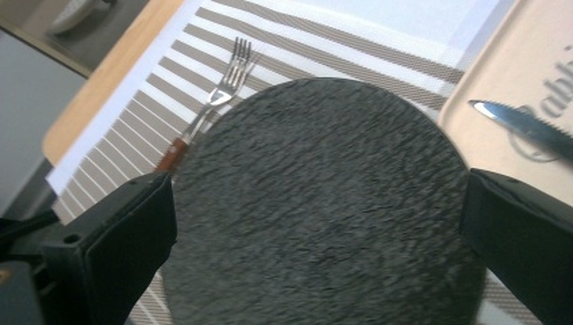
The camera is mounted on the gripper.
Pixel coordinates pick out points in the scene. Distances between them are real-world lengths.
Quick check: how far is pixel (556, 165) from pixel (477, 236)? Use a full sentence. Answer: Taking depth into account, pixel (556, 165) and pixel (477, 236) are 5.1 inches apart.
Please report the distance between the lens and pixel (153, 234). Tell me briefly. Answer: The distance from the camera to pixel (153, 234) is 3.1 inches.
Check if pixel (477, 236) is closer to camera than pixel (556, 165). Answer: Yes.
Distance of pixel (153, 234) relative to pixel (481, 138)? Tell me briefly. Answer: Pixel (481, 138) and pixel (153, 234) sit about 7.5 inches from each other.
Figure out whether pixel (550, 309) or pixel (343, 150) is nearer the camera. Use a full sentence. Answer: Between pixel (550, 309) and pixel (343, 150), the nearer to the camera turns out to be pixel (550, 309).
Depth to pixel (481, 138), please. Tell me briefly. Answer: Pixel (481, 138) is at a depth of 7.1 inches.
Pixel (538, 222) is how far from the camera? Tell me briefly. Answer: Pixel (538, 222) appears at a camera distance of 2.5 inches.
